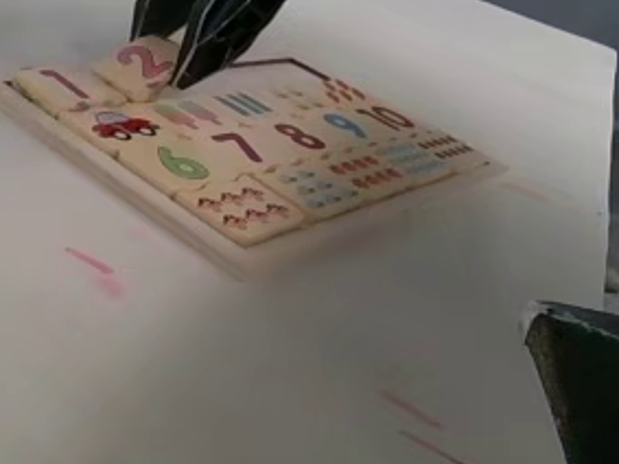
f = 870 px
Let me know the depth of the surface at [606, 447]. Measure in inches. about 3.6 inches
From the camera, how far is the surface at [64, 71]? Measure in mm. about 306 millimetres
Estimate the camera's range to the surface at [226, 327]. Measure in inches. about 8.4 inches
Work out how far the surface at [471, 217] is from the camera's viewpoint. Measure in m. about 0.339 metres
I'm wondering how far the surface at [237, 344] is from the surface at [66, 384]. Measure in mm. about 49 millimetres
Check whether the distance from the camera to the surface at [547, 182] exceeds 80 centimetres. no
